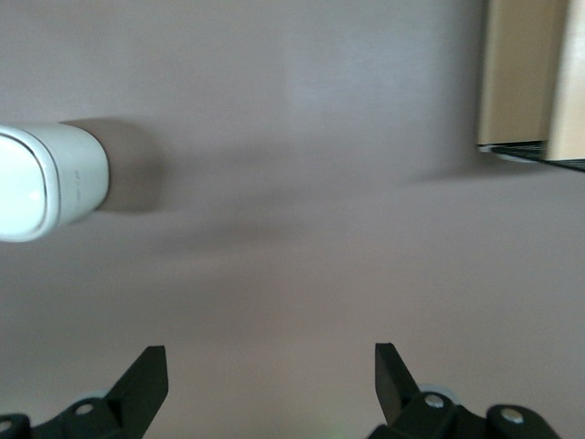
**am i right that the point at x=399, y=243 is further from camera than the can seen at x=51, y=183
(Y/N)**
Y.

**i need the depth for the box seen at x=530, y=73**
35.5 centimetres.

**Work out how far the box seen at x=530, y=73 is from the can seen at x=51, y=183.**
52.4 centimetres.

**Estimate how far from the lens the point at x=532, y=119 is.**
35.8 centimetres.

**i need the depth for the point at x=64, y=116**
48.7 centimetres.

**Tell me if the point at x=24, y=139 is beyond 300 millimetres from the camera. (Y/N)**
Y.

